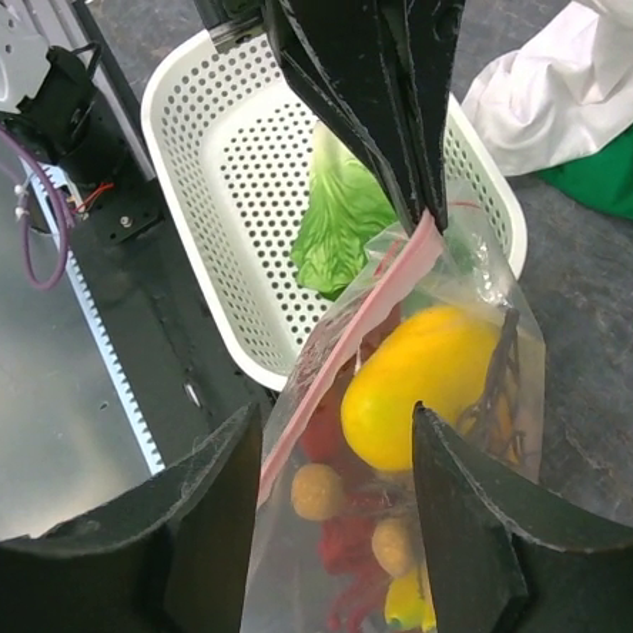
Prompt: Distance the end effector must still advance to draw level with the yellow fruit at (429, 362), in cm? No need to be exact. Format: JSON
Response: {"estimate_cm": 7}

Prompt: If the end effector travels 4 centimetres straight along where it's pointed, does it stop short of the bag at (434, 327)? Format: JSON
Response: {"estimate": true}

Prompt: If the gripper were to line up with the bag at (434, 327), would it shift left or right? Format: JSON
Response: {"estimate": "right"}

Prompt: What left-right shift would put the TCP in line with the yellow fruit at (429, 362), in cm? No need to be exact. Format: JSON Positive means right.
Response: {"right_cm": 4}

